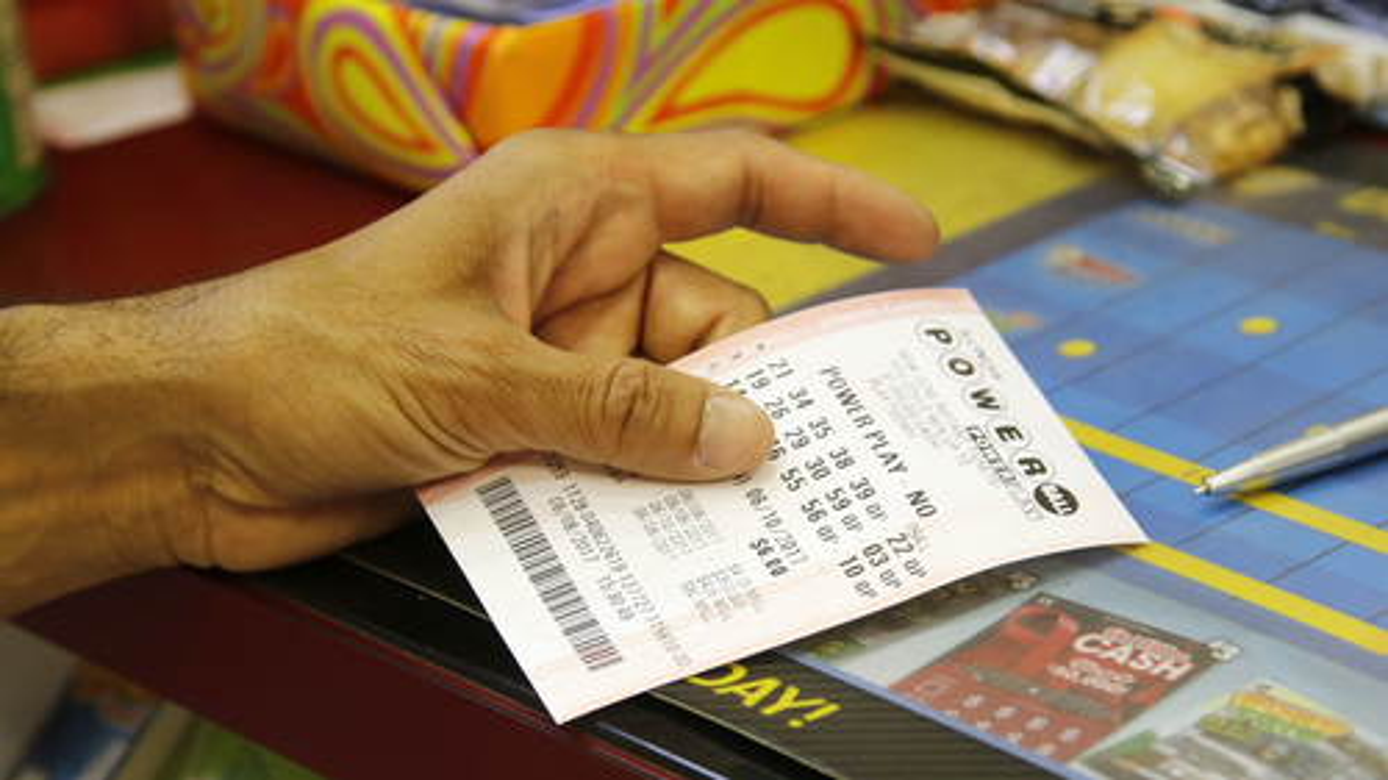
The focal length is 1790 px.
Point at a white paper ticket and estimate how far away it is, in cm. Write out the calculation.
Location: (789, 528)
Endpoints: (484, 600), (1050, 412)
Apparent size = sqrt((1050 - 484)**2 + (600 - 412)**2) = 596 px
Physical size ~ 13.0 cm
Depth = focal length * physical size / apparent size = 1790 * 13.0 / 596 = 39.0 cm
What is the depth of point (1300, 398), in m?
0.436
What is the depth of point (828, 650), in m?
0.372
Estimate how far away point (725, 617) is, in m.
0.373
